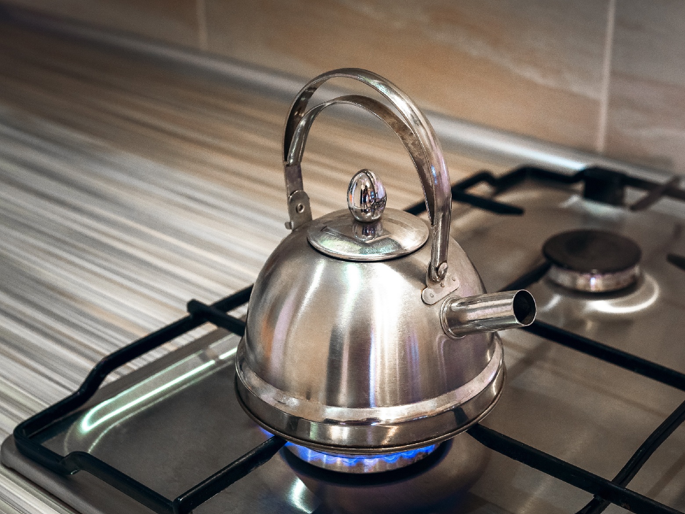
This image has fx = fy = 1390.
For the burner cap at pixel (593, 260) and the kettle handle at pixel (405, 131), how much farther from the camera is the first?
36.7cm

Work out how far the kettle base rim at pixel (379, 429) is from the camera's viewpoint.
86.8cm

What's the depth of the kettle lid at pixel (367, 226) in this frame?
89.8cm

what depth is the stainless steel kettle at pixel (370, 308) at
86.5cm

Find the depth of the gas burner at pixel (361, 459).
93.4cm

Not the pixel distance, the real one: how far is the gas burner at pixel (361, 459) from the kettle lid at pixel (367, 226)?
16.0cm

